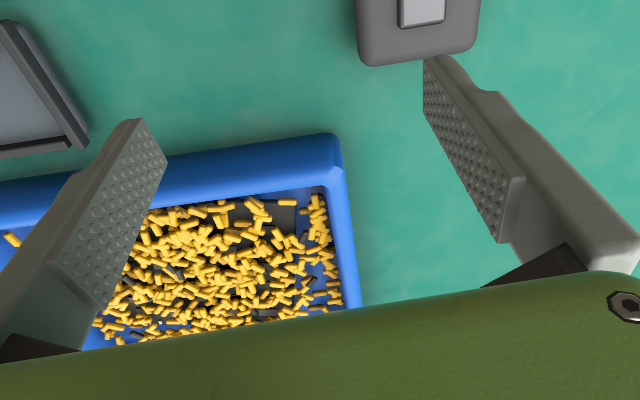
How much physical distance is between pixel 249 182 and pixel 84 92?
0.498 feet

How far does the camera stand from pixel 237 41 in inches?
10.73

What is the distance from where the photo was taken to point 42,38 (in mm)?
267

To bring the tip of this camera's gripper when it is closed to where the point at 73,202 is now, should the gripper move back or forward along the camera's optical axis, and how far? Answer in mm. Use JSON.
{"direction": "back", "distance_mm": 40}

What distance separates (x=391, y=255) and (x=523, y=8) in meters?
0.274

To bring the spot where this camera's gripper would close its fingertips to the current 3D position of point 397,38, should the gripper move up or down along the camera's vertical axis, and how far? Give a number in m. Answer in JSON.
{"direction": "up", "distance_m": 0.072}

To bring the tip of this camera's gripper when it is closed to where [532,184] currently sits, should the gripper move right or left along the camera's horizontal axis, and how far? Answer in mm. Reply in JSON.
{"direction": "right", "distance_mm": 58}

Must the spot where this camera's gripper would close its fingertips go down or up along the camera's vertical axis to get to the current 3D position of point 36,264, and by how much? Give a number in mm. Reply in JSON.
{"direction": "down", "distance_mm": 48}

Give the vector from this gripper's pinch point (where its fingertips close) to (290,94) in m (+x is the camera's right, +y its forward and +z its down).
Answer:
(-0.011, 0.159, -0.054)

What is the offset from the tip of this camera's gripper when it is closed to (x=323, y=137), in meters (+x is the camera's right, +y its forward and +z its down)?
(0.016, 0.171, -0.020)

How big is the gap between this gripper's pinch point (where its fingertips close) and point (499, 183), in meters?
0.085

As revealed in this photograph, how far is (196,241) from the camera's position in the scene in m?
0.362

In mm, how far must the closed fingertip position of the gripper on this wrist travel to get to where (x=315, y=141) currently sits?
170

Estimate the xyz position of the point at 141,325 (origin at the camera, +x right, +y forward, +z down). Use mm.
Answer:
(-237, 489, 167)

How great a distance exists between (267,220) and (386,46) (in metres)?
0.185

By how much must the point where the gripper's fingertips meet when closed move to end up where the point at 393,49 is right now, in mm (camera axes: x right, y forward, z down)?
(62, 102, -67)

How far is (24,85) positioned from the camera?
0.266 m

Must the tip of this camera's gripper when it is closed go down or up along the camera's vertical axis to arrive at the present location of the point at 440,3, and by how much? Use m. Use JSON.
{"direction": "up", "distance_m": 0.085}

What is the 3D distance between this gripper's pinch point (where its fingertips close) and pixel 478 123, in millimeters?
72

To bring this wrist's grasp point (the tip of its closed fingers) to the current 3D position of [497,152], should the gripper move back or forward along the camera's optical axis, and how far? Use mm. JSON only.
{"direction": "back", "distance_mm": 56}
